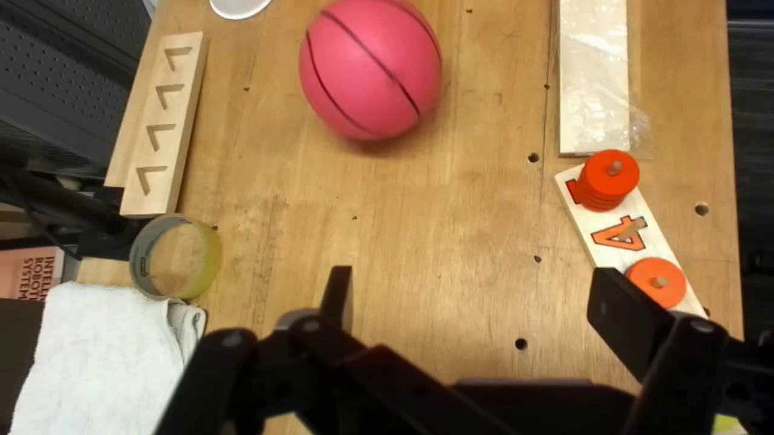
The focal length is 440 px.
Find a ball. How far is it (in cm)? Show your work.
Position in the image: (369, 58)
Endpoints: (299, 70), (441, 70)
Size in the image = 441 - 299 = 142 px
True size ≈ 10.9 cm
Distance from the camera = focal length × true size / size in the image = 440 × 10.9 / 142 = 33.8 cm
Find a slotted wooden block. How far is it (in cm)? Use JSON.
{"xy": [152, 189], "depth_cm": 44.4}
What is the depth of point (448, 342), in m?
0.360
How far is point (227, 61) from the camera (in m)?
0.493
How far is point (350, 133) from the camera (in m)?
0.364
